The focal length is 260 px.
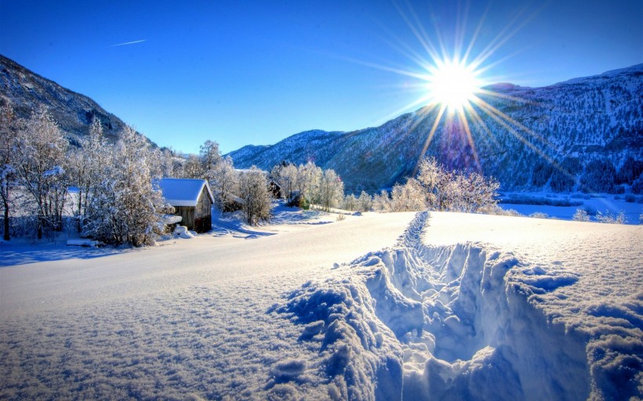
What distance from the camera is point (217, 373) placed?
2221mm

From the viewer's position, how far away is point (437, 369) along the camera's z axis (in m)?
3.13

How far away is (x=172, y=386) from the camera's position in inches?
81.4

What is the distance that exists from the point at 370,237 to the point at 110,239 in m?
15.8

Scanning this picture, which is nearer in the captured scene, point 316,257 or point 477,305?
point 477,305

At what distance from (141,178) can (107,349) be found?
1695 centimetres

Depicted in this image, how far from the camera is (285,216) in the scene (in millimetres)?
44906

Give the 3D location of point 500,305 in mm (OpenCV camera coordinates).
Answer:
(2695, 1574, 3869)

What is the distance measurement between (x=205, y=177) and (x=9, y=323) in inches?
1775

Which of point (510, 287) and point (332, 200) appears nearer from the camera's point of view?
point (510, 287)

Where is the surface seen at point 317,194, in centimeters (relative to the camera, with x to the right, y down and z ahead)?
(-103, -140, 6116)

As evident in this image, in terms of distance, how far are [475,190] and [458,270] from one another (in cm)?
2855

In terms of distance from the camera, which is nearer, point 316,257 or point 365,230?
point 316,257

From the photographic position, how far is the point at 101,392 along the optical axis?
2.00 m

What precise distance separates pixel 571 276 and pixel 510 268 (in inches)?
28.6

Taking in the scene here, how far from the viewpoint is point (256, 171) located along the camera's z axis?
125 feet

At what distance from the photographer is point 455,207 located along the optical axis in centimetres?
3083

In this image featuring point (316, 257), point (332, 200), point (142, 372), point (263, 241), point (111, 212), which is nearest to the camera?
point (142, 372)

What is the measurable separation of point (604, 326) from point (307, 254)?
20.6ft

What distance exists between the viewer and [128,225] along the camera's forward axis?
15.6 meters

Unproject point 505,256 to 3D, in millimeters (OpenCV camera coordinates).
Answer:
(3138, 957, 4391)

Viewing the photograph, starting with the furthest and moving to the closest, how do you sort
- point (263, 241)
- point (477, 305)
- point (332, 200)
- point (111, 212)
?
point (332, 200)
point (111, 212)
point (263, 241)
point (477, 305)

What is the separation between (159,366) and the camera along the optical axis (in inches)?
90.7
